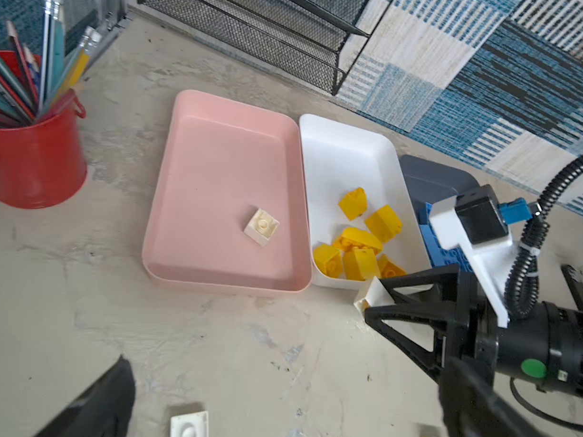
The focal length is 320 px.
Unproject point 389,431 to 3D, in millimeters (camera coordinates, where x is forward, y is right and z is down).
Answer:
(369, 106, 215)

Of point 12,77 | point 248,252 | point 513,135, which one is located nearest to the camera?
point 12,77

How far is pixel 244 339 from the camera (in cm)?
35.4

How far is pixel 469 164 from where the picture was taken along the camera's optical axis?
0.76 m

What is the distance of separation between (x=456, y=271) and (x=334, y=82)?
349mm

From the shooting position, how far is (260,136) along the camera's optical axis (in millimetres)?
507

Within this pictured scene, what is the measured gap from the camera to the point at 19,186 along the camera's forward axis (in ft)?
0.99

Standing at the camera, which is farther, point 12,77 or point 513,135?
point 513,135

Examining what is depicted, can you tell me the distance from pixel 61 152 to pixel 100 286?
0.13 metres

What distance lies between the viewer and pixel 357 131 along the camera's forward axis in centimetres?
55.4

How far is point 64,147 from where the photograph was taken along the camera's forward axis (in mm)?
300

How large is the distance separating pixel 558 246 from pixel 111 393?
86.7 cm

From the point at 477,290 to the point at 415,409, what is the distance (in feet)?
0.64

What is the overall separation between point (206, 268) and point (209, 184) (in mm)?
111

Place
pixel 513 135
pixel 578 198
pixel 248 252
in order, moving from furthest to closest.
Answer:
pixel 578 198 → pixel 513 135 → pixel 248 252

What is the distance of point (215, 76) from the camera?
0.54 meters

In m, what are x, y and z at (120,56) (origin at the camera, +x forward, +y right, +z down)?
(0.482, -0.272, -0.241)

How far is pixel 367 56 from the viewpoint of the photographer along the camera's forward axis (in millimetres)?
590

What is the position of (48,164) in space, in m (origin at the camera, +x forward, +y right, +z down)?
(0.297, -0.232, -0.049)

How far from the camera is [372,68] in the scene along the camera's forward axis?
60.8 cm

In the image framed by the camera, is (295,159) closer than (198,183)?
No

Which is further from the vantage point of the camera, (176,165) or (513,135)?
(513,135)

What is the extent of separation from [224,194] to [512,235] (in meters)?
0.32
